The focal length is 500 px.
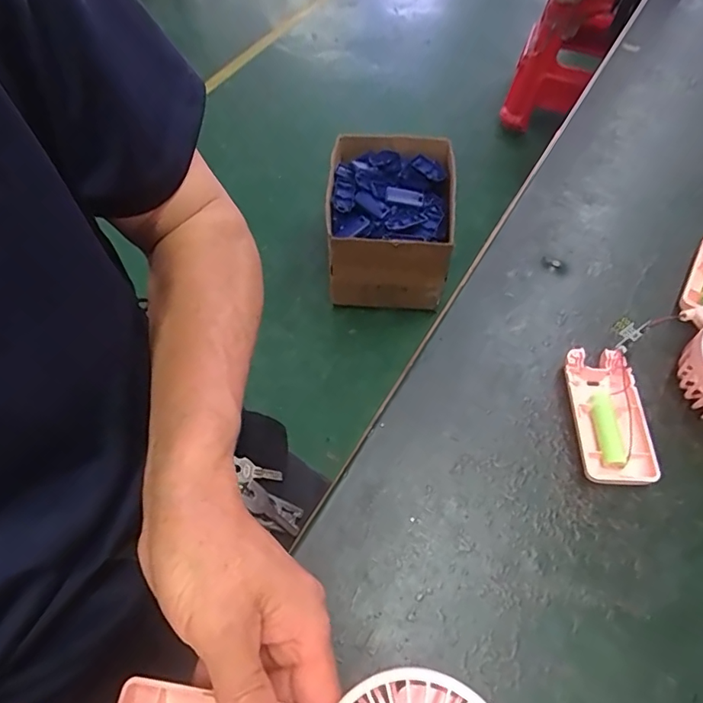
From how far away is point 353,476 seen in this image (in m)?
0.323

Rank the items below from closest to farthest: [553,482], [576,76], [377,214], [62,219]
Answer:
[62,219] → [553,482] → [377,214] → [576,76]

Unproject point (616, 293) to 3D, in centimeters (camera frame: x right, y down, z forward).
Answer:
(21.6, -4.7, 40.9)

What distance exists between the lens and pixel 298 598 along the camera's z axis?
0.232 m

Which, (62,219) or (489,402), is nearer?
(62,219)

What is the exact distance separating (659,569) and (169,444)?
0.294 meters

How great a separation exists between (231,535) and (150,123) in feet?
0.781

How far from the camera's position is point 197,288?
1.086 feet

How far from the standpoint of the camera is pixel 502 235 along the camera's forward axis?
43.6 centimetres

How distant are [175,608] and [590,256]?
1.307ft

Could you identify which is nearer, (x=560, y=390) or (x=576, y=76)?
(x=560, y=390)

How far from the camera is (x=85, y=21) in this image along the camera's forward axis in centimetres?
24.4

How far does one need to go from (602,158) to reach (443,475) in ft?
1.168

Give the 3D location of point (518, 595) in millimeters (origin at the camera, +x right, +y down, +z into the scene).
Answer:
(97, 141, 291)

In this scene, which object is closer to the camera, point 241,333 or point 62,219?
point 62,219

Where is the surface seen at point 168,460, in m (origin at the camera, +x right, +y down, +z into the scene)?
(-0.094, 0.056, 0.257)

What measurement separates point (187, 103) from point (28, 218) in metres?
0.146

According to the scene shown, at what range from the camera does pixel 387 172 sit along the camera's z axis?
1.196 metres

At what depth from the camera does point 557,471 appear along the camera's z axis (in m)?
0.329

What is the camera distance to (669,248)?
43.5 centimetres

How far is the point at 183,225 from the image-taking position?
345 mm

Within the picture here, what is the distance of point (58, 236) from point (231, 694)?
228 mm

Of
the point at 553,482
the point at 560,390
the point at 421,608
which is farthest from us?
the point at 560,390
